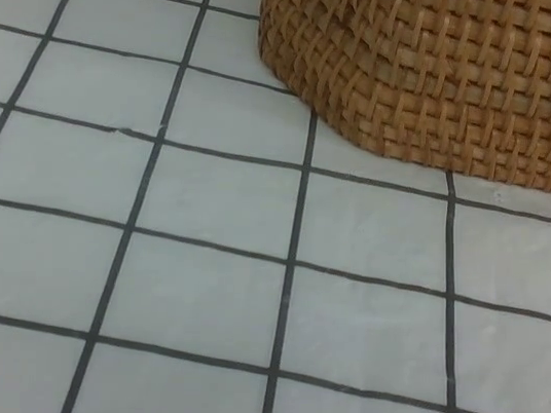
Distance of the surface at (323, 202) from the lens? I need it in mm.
281 millimeters or so.
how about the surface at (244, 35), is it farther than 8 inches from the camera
yes
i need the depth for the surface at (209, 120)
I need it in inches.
Roughly 11.7 inches.
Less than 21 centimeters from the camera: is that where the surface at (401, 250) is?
no
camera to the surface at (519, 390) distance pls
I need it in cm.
It's about 24.6 centimeters away.
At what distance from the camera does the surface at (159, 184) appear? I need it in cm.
About 27.4 centimeters.
